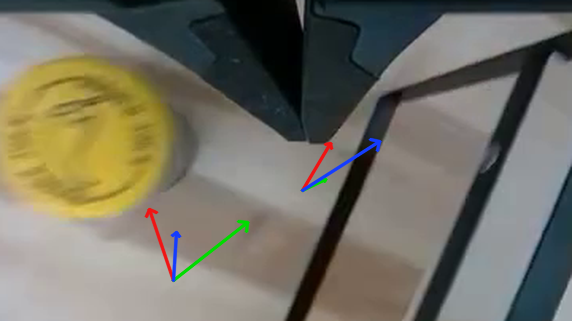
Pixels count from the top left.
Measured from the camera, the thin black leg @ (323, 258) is 0.284 meters away.
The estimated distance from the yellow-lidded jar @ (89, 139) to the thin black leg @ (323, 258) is 0.154 meters.
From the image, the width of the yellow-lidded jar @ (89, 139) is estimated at 0.053 meters.
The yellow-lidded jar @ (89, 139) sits 0.150 meters from the camera.
